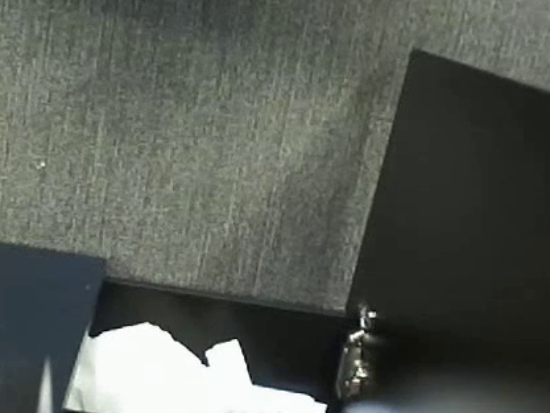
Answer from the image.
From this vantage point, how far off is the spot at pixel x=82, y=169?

Approx. 119.4 cm

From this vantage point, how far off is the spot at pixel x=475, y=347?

Approx. 74.3 cm

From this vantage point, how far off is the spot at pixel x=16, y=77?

Approx. 116.2 cm

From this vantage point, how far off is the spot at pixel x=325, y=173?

Approx. 122.2 cm

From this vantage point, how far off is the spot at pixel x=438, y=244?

Approx. 87.0 cm

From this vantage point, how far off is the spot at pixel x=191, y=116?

Approx. 119.1 cm

